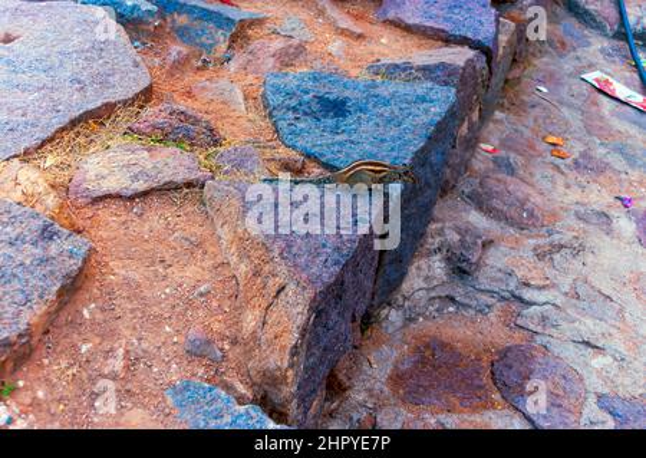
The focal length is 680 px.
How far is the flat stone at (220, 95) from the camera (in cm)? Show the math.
Edges: (192, 86), (245, 103)
Real size ≈ 26.7 cm
Size in the image = √((245 - 192)² + (103 - 86)²) = 56 px
Depth = focal length × real size / size in the image = 680 × 26.7 / 56 = 324.2 cm
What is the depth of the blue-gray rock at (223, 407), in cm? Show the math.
Edges: (165, 392), (286, 427)
Real size ≈ 35.5 cm
Size in the image = √((286 - 165)² + (427 - 392)²) = 126 px
Depth = focal length × real size / size in the image = 680 × 35.5 / 126 = 191.6 cm
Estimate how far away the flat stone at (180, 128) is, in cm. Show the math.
Edges: (131, 124), (221, 141)
Real size ≈ 38.5 cm
Size in the image = √((221 - 131)² + (141 - 124)²) = 92 px
Depth = focal length × real size / size in the image = 680 × 38.5 / 92 = 284.6 cm
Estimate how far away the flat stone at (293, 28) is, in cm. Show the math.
Edges: (274, 26), (313, 37)
Real size ≈ 22.4 cm
Size in the image = √((313 - 274)² + (37 - 26)²) = 41 px
Depth = focal length × real size / size in the image = 680 × 22.4 / 41 = 371.5 cm
